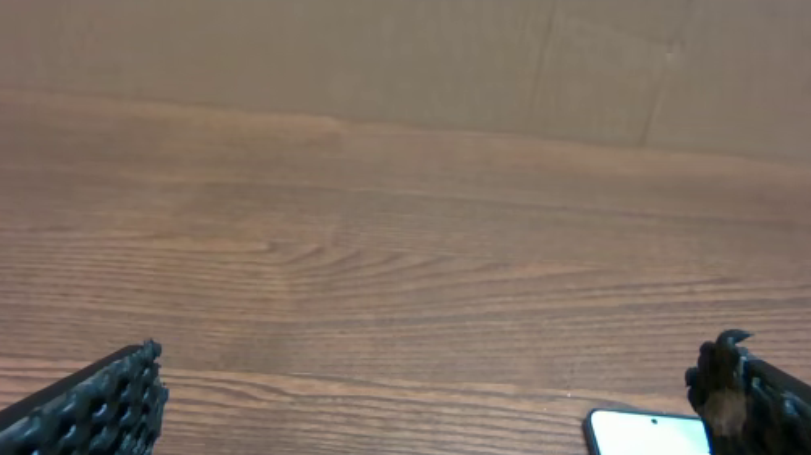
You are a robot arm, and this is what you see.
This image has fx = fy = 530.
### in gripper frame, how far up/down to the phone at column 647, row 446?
0.170 m down.

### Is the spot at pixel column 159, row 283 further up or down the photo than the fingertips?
Up.

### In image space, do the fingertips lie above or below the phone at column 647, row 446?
Above.

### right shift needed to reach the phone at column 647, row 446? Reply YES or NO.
YES.

